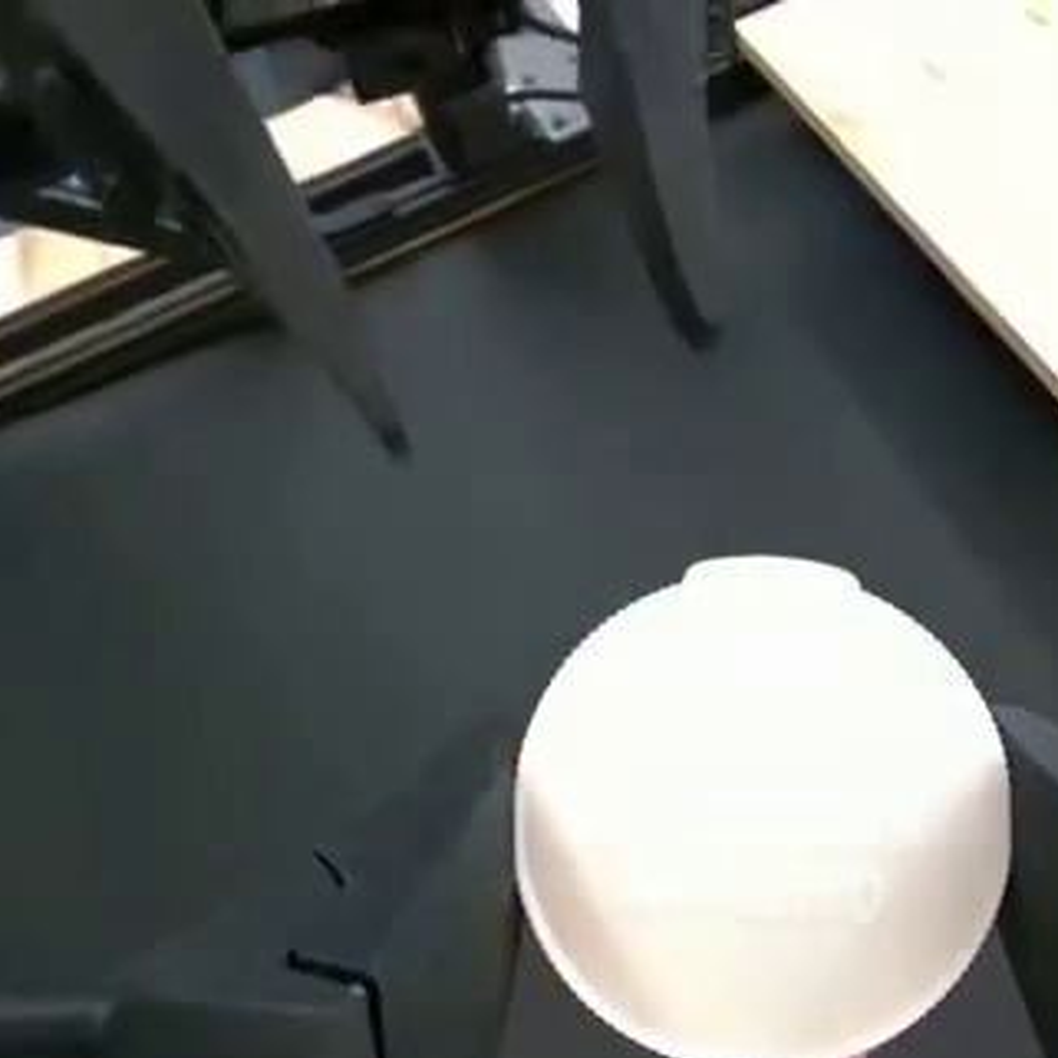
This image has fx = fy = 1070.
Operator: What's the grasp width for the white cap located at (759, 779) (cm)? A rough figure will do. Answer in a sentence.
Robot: For the white cap located at (759, 779), the width is 4cm.
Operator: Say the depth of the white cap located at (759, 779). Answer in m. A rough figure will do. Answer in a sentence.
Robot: The camera is separated from the white cap located at (759, 779) by 0.09m.
